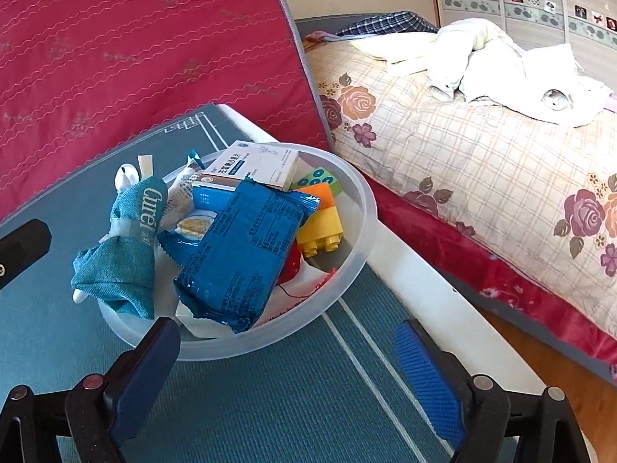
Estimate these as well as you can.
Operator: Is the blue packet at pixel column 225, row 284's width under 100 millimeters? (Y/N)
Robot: Y
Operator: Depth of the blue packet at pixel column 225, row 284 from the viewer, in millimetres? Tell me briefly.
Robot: That's 144 millimeters.
